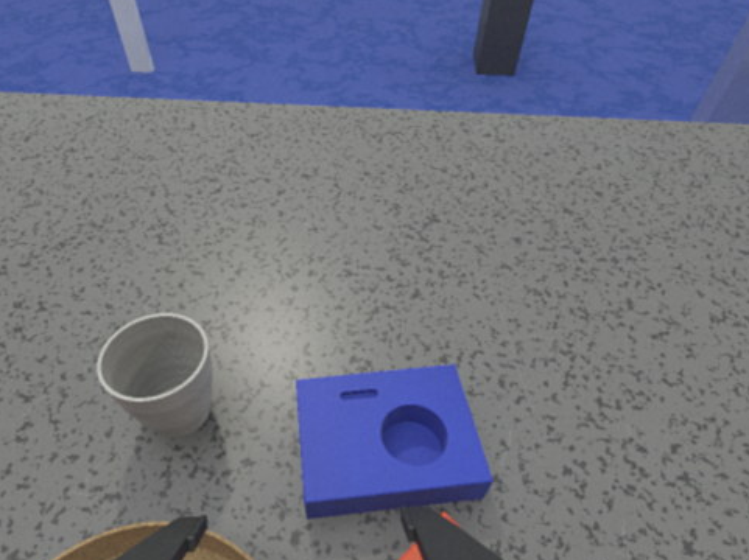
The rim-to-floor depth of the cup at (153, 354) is 4.6 cm.
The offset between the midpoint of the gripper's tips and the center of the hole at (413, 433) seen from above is 6.6 cm.
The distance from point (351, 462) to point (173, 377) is 10.3 cm.
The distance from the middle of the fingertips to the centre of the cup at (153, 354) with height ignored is 9.9 cm.
